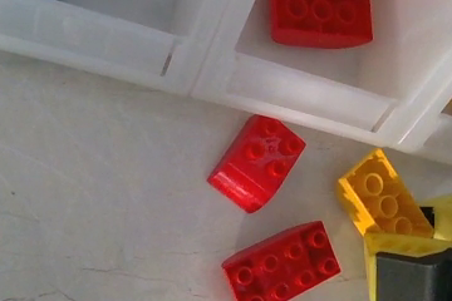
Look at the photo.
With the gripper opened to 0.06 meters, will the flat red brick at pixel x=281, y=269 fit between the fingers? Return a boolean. true
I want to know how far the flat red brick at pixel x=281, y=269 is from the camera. 0.264 meters
